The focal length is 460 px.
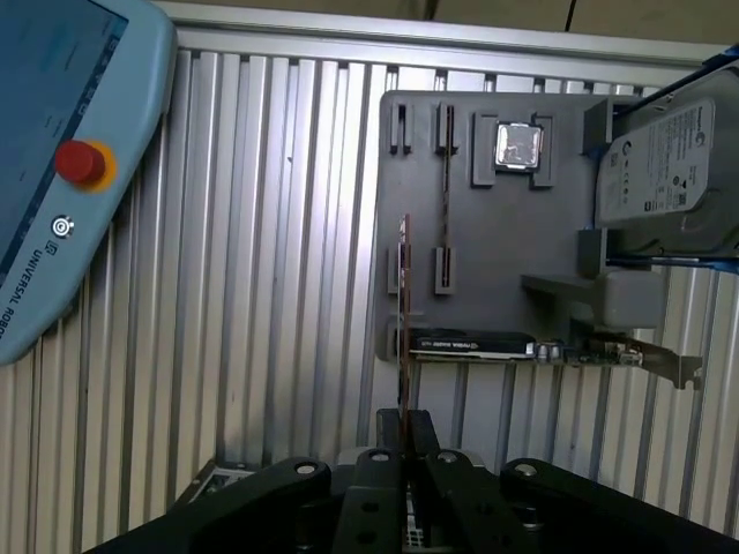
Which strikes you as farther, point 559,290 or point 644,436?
point 644,436

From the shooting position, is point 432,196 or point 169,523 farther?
point 432,196

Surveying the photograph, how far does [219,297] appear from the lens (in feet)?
1.224

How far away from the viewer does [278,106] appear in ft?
1.197

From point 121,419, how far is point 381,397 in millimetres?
219

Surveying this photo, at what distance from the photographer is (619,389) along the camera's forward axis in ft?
1.239

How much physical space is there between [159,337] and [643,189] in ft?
1.233

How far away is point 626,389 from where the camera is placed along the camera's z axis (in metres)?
0.378

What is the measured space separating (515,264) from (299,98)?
218 millimetres

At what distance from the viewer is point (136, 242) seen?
370 mm

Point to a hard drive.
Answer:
(663,163)

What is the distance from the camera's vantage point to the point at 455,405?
0.379 metres

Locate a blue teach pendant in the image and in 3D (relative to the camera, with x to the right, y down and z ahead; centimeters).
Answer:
[59,172], at (-21.1, -7.4, 30.7)

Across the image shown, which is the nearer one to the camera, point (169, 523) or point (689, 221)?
point (169, 523)

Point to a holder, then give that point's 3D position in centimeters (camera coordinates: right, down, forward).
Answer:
(446,195), at (5.9, -6.7, 35.6)

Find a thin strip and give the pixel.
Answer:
(404, 323)

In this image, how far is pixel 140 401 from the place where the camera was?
37.8cm

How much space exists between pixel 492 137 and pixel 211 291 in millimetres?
254

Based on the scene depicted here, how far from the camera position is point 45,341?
1.236 ft

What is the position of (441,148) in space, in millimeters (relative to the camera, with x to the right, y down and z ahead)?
(54, -102, 347)

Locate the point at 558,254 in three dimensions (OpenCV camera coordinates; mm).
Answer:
(150, -22, 364)
